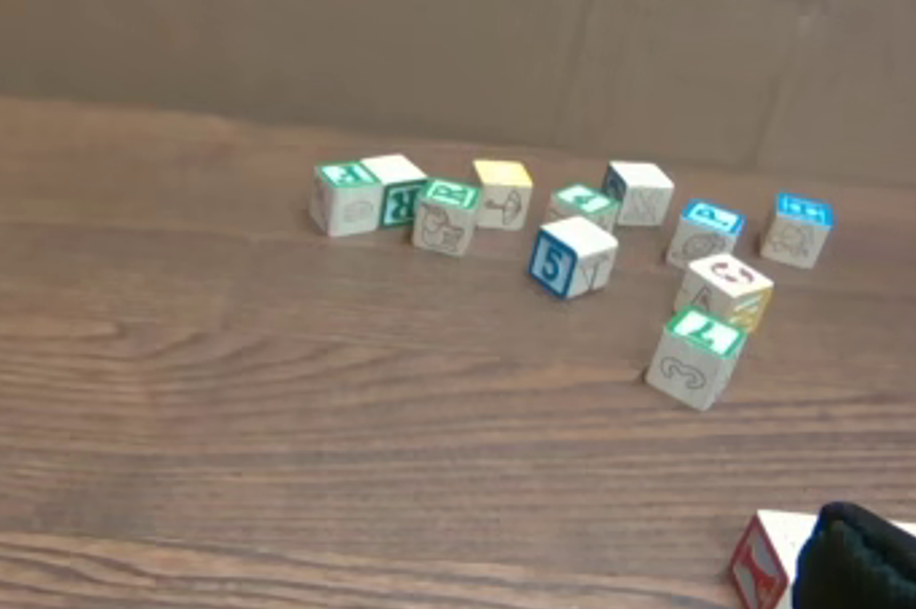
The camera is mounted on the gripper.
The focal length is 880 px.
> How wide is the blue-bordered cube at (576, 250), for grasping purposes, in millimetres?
I'd estimate 40 millimetres.
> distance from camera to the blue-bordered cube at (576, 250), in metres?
Somewhere near 0.443 metres.
